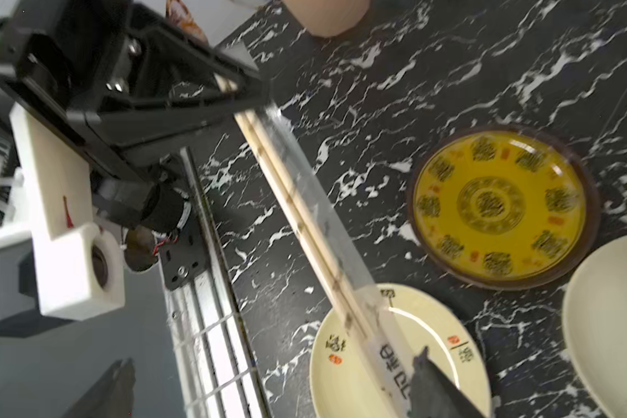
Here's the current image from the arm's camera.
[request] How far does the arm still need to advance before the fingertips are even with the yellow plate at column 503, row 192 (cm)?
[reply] approximately 24.6cm
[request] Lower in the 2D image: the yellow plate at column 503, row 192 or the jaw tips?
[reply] the jaw tips
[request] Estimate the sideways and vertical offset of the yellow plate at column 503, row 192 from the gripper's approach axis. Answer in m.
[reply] 0.213m right and 0.089m down
